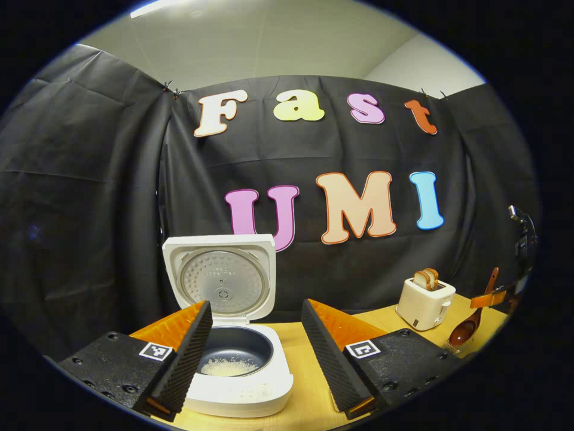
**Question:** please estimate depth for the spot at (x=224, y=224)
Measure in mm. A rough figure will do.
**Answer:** about 771 mm

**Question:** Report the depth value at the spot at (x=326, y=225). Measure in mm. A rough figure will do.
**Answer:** about 714 mm

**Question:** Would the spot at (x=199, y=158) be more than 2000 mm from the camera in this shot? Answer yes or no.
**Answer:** no

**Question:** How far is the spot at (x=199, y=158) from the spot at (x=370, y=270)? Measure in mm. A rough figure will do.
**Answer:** about 926 mm

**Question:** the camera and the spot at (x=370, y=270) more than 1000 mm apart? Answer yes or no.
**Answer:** no

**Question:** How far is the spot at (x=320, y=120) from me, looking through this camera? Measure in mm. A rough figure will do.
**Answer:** about 741 mm

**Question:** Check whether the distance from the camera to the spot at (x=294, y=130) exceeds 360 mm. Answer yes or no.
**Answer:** yes

